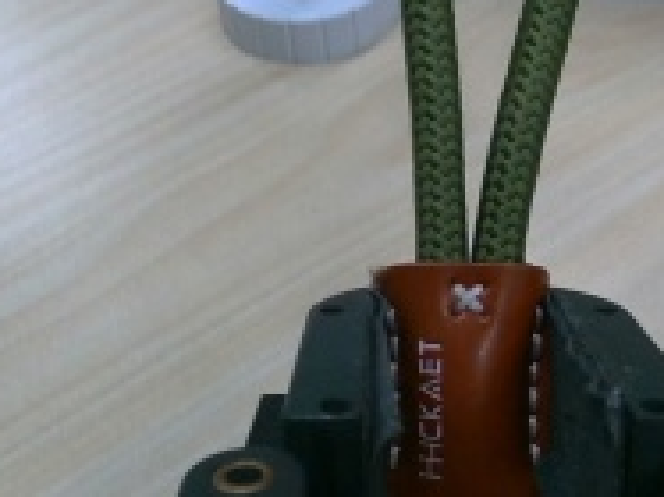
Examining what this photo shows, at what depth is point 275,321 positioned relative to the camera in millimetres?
190

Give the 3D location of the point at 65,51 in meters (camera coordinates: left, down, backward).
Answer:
(0.085, -0.063, -0.261)

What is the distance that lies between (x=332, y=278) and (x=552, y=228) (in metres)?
0.060

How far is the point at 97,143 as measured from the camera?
233mm

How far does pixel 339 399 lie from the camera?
0.071 meters

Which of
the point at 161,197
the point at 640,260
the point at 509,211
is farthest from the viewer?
the point at 161,197

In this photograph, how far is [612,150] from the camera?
0.714 feet

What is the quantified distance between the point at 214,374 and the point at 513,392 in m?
0.109

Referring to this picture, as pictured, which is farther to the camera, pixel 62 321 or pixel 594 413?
pixel 62 321

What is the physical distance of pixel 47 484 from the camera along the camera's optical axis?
16.9cm

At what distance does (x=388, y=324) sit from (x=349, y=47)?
6.87 inches

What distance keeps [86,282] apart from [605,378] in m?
0.159

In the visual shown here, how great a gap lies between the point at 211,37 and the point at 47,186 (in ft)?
0.246

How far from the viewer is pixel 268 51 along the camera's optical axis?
0.821ft

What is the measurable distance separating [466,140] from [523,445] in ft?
0.490

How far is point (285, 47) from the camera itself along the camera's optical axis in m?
0.247

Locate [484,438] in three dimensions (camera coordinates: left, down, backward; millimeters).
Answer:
(-17, 21, -85)

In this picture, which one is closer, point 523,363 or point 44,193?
point 523,363

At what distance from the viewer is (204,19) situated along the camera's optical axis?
26.7cm

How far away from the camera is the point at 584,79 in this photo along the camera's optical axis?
237 millimetres

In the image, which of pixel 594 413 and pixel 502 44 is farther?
pixel 502 44

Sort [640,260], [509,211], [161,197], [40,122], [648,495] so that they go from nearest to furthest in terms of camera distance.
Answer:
[648,495], [509,211], [640,260], [161,197], [40,122]

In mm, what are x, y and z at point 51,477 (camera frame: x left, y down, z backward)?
(60, 50, -170)
